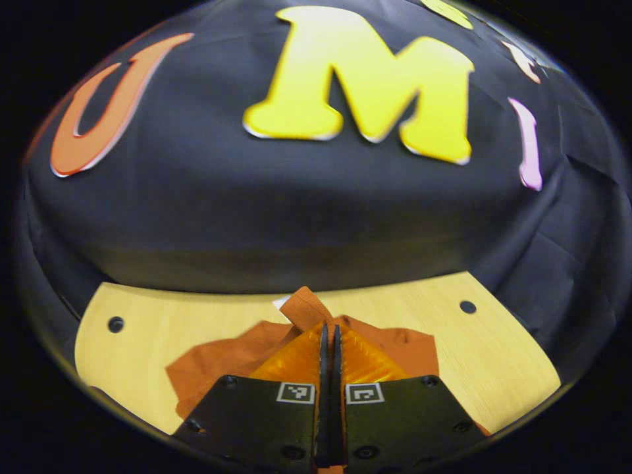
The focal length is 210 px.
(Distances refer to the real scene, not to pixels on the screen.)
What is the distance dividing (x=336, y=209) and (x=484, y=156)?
0.31 m

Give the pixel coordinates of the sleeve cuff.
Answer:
[305, 308]

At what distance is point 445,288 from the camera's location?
0.44 meters

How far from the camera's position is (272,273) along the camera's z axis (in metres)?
0.38

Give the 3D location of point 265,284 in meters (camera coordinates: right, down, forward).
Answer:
(-0.101, 0.105, 0.399)

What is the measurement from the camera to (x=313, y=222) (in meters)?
0.31

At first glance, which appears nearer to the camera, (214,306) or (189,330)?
(189,330)

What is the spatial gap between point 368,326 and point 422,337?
0.10m

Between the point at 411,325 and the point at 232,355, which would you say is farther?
the point at 411,325

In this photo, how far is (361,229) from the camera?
33.5 centimetres

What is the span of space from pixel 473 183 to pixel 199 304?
616 millimetres

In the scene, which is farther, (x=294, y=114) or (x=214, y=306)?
(x=214, y=306)

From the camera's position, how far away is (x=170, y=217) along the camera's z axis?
0.879 ft

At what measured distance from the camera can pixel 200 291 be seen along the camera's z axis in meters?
0.39

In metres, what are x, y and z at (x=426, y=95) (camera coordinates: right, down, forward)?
(0.157, -0.246, 0.213)

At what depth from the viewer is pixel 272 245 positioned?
328mm

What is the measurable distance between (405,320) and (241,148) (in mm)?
431

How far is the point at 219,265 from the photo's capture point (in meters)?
0.35
